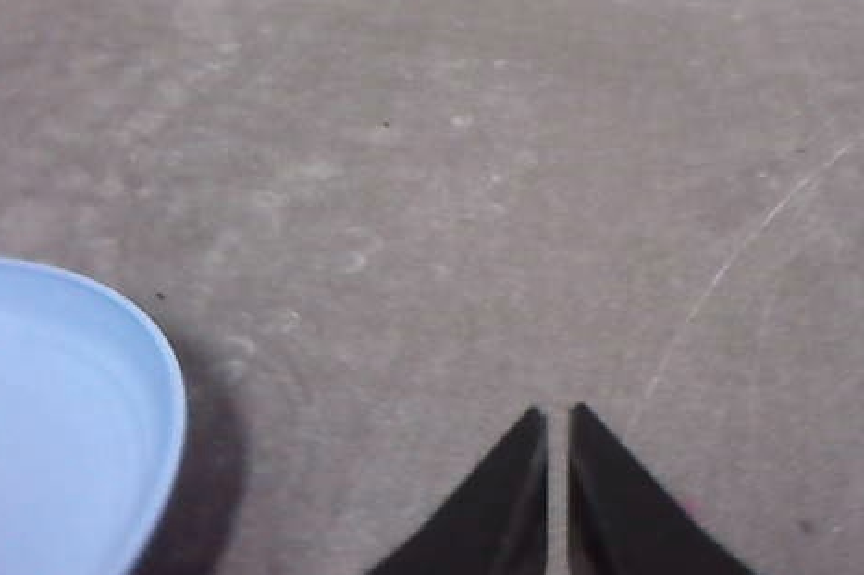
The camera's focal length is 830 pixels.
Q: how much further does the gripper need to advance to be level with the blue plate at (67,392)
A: Along the tool axis, the blue plate at (67,392) sits beyond the tool tip by 13.0 cm.
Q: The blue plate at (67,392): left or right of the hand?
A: To grasp the blue plate at (67,392), the jaws have to slide left.
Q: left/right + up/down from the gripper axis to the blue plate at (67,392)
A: In gripper coordinates, pointing the fingers straight at the blue plate at (67,392) calls for a shift of 15.7 cm to the left and 7.4 cm down.
